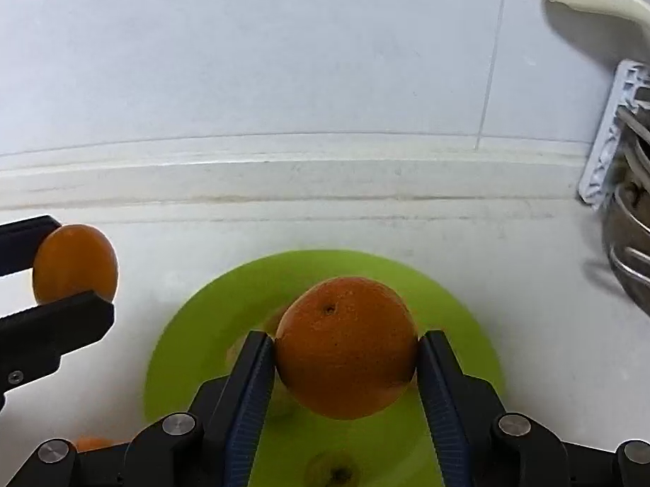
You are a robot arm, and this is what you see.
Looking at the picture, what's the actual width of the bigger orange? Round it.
4 cm.
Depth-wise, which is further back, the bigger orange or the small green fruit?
The small green fruit.
